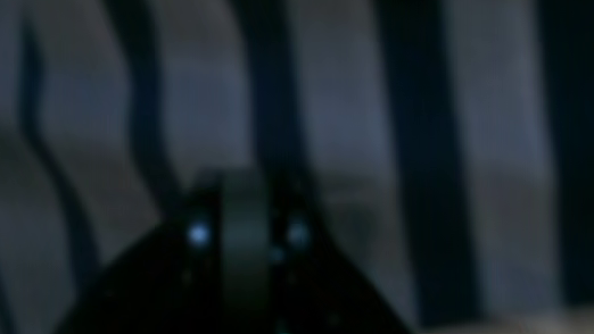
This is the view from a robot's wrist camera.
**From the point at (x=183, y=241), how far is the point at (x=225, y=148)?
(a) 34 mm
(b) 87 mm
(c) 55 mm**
c

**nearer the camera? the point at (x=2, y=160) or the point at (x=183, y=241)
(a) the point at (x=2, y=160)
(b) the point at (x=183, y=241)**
b

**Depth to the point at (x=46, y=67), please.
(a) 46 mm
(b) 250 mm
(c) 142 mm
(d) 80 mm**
c

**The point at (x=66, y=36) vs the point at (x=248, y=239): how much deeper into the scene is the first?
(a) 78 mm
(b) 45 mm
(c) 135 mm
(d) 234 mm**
b

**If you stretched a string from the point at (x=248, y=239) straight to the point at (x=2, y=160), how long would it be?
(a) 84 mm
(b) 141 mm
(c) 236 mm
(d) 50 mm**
a

